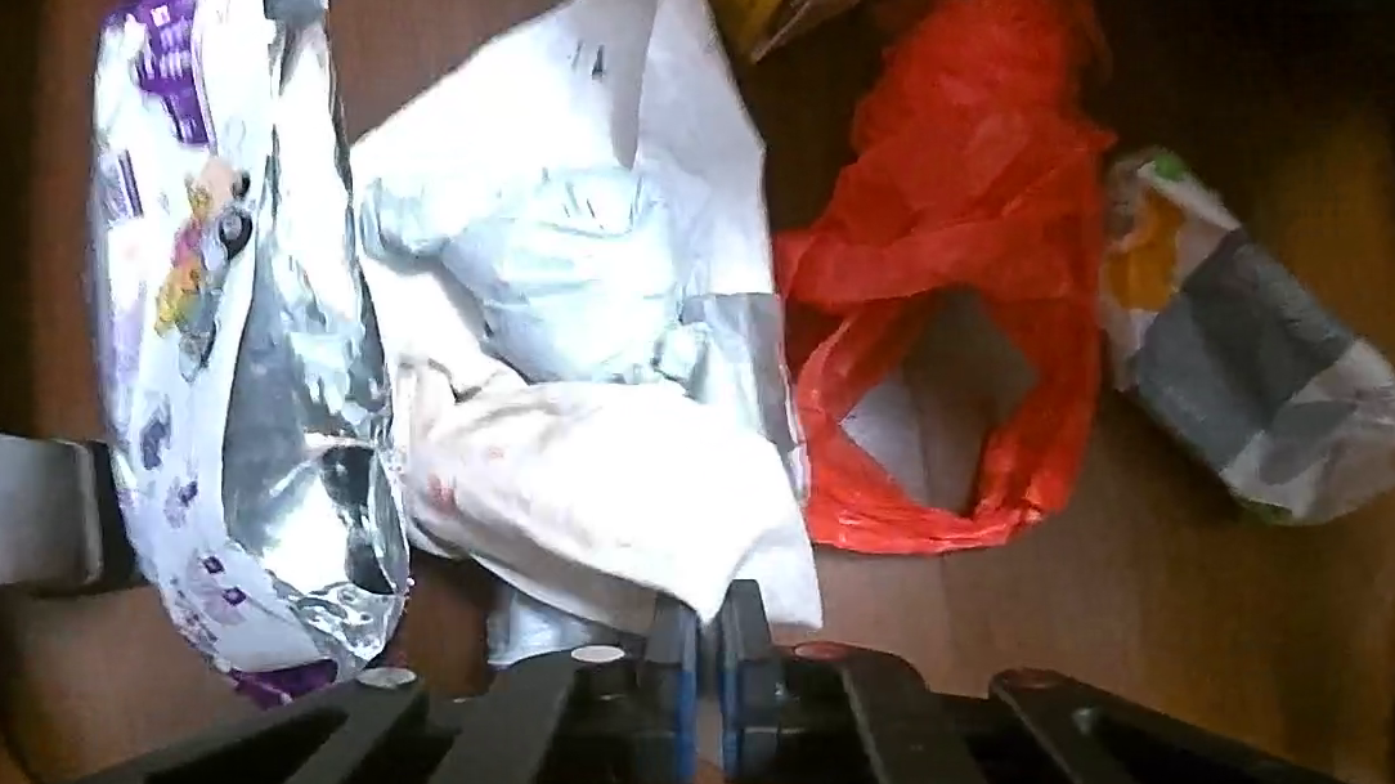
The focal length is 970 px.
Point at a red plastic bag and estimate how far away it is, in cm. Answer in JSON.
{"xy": [976, 178], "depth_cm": 18.6}
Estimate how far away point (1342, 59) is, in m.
0.30
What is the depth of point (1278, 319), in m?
0.22
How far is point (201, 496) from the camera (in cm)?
16.3
